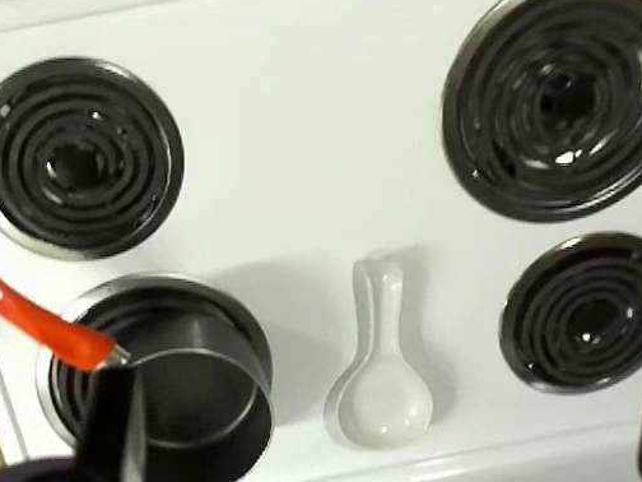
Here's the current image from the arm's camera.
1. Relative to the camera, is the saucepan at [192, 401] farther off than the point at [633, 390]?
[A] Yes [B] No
B
